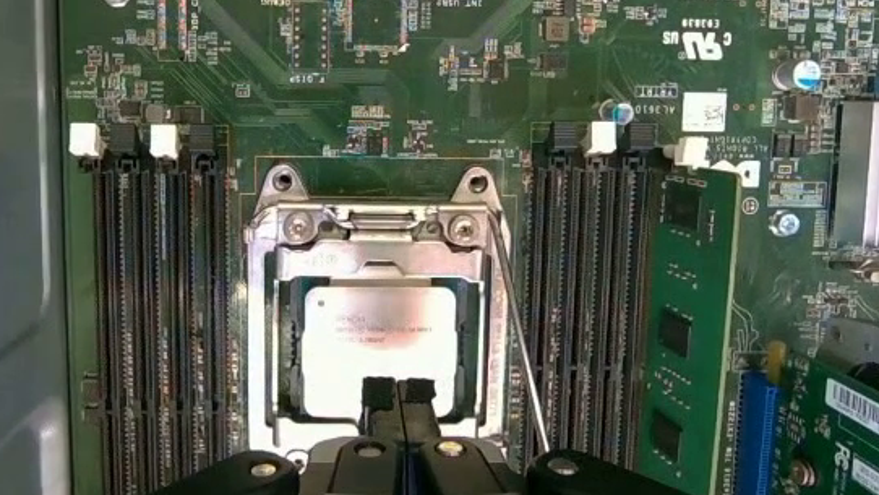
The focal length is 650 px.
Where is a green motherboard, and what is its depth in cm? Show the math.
Pixel: (364, 15)
Edges: (66, 179), (835, 161)
Apparent span = sqrt((835 - 66)^2 + (179 - 161)^2) = 769 px
Real span ≈ 22.4 cm
Distance = focal length * real span / apparent span = 650 * 22.4 / 769 = 18.9 cm
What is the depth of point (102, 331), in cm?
18.4
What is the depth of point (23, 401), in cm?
16.5
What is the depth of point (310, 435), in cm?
18.2
